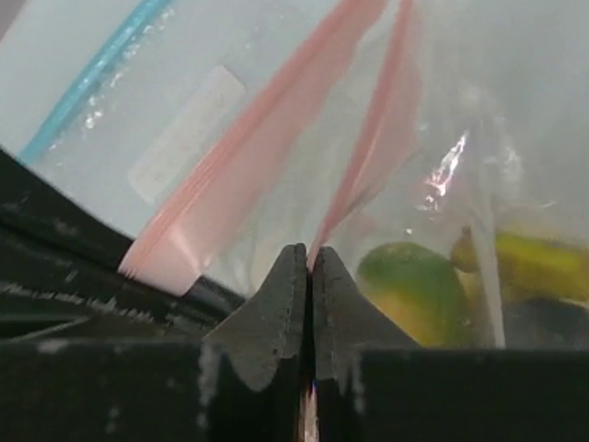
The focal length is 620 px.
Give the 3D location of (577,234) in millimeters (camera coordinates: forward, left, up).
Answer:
(366, -170, -8)

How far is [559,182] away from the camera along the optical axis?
374 mm

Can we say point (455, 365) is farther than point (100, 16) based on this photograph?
No

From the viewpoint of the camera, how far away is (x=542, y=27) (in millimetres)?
390

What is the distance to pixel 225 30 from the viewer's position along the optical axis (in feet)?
1.648

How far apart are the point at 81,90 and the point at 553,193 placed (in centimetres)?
41.2

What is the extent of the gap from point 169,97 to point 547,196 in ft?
1.018

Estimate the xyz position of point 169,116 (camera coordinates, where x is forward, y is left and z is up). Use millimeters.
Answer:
(515, 104, 88)

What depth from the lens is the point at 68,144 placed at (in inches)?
22.14

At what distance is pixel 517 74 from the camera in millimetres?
394

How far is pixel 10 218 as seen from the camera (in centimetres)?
12.8

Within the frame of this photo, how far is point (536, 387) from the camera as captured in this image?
0.037 meters

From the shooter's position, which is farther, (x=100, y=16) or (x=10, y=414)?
(x=100, y=16)

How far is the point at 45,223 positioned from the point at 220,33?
40.4 centimetres

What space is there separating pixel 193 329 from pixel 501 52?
32.9 centimetres

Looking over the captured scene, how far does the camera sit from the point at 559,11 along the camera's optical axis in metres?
0.387

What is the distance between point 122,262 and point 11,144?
51.6 cm

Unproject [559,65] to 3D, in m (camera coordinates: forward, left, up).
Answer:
(0.383, -0.170, 0.100)

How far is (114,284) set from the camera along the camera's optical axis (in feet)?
0.460

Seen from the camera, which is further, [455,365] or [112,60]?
[112,60]

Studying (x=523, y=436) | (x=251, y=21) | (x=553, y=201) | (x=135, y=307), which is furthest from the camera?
(x=251, y=21)

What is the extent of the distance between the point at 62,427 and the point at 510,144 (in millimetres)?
389

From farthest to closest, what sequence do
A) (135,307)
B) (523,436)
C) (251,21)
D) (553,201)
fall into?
(251,21) → (553,201) → (135,307) → (523,436)
